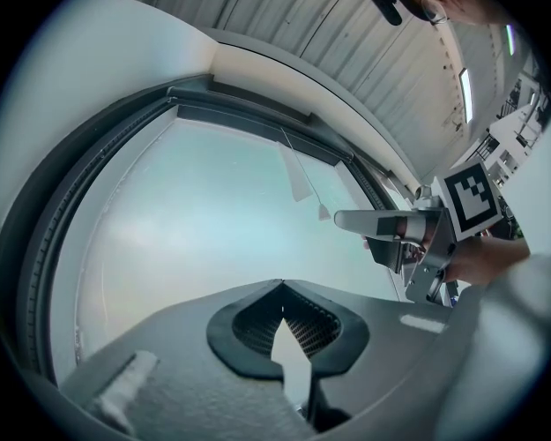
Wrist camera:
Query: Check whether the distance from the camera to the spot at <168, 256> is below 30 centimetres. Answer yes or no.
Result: yes
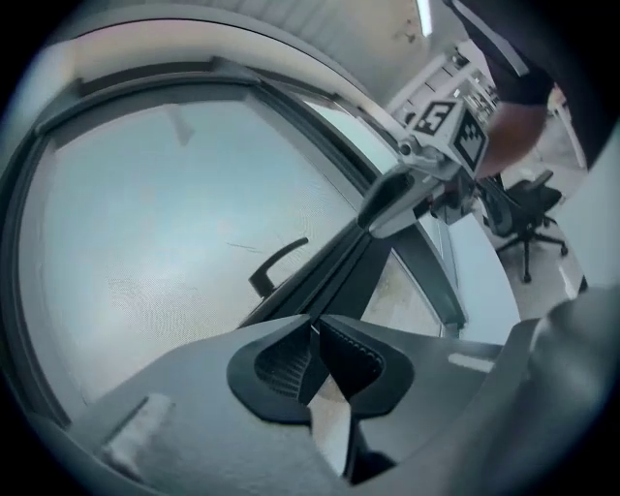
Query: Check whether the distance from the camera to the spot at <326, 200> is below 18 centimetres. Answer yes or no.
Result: no
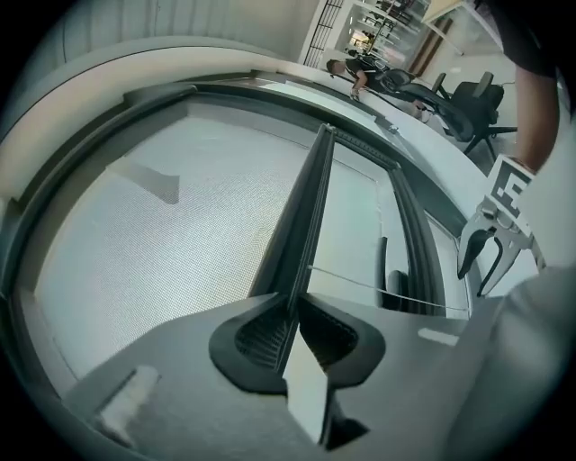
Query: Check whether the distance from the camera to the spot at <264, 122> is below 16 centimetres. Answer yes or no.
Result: no
